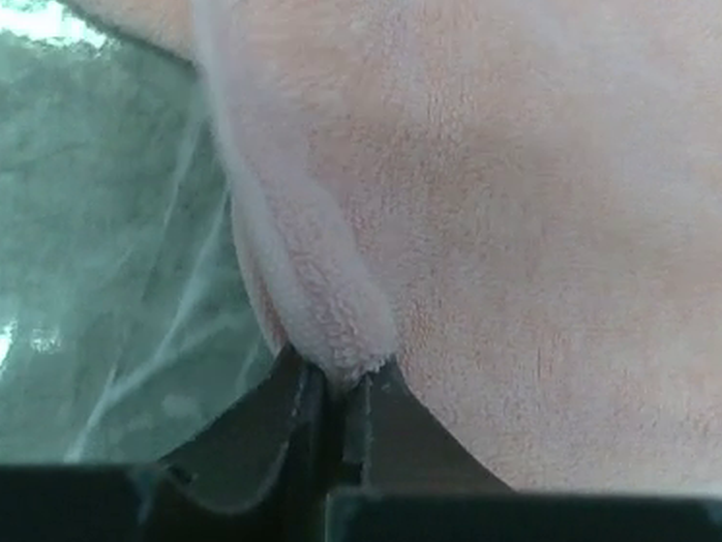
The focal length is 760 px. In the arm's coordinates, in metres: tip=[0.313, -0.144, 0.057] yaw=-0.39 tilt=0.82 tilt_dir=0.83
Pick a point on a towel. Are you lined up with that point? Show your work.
Towel: pixel (602, 82)
Going straight down, the gripper lands at: (315, 315)
Gap right in the image: about 0.073 m
Gap up in the image: about 0.056 m
Image right, in the arm's axes = (cos(yaw), sin(yaw)) = (cos(-0.39), sin(-0.39)) = (0.925, -0.380)
Image up, in the arm's axes = (-sin(yaw), cos(yaw)) = (0.380, 0.925)
Move = gap right * image right + gap up * image up = 0.073 * (0.925, -0.380) + 0.056 * (0.380, 0.925) = (0.089, 0.024) m
Goal = tip + move = (0.313, -0.144) + (0.089, 0.024) = (0.402, -0.120) m
Length of the move = sqrt(0.089^2 + 0.024^2) = 0.092 m
Lined up (within 0.02 m)? 0.092 >= 0.02, so no
